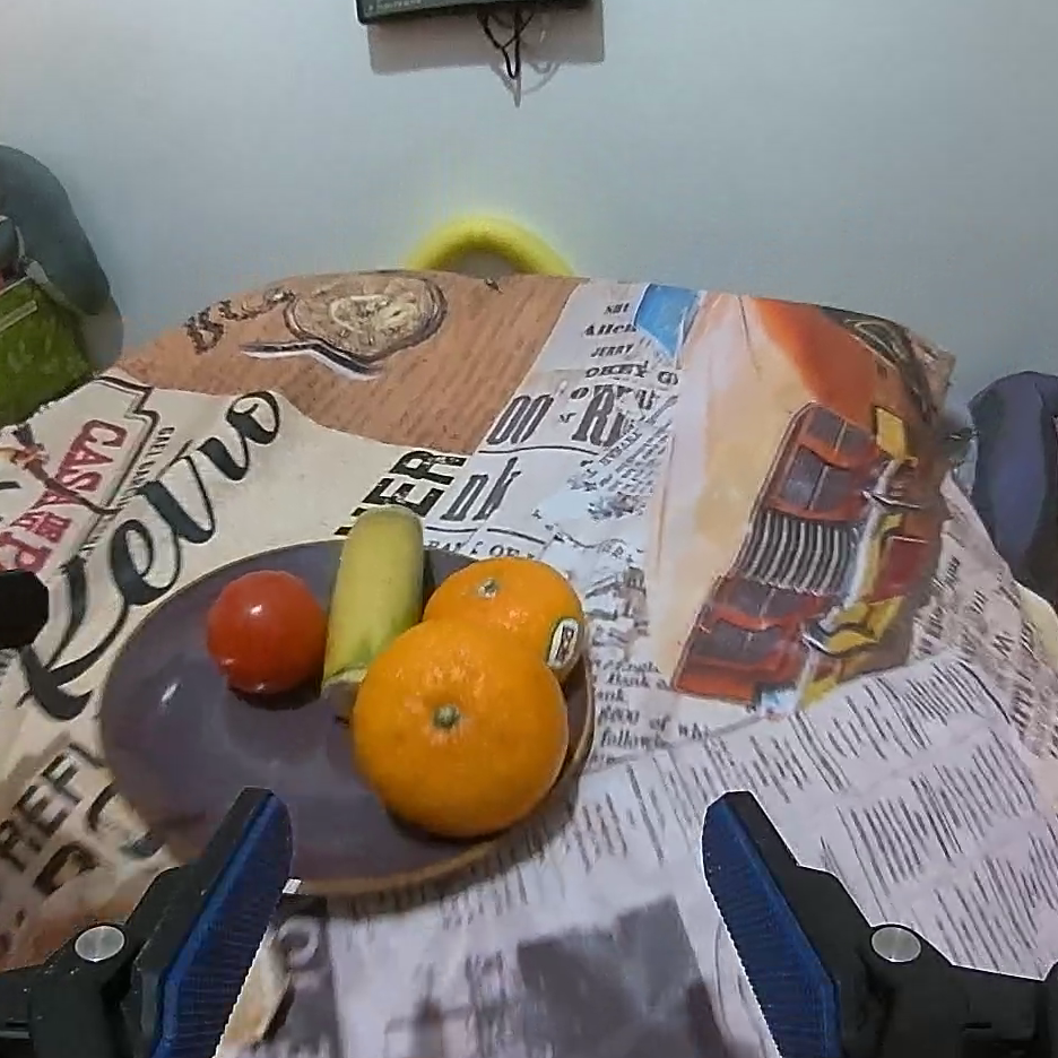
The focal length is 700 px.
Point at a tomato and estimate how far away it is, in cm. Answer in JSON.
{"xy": [265, 623], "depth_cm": 25.6}
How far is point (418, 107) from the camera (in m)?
0.991
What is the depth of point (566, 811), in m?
0.237
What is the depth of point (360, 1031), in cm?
18.3
